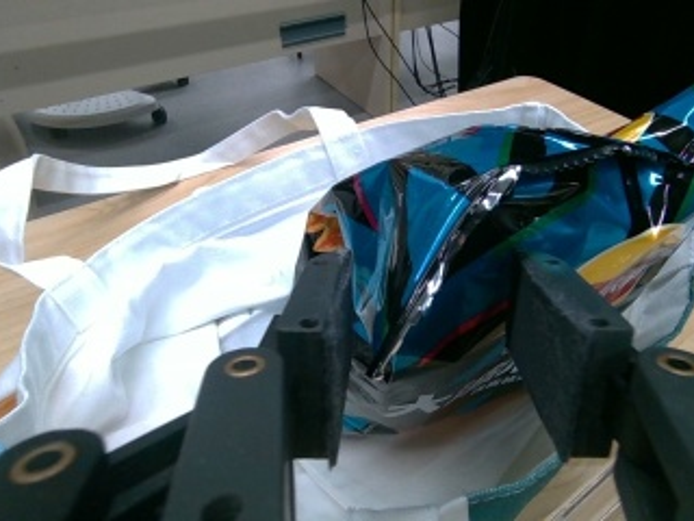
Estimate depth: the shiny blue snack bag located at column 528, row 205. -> 0.087 m
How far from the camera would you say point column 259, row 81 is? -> 2.046 m
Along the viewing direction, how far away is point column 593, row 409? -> 0.072 m
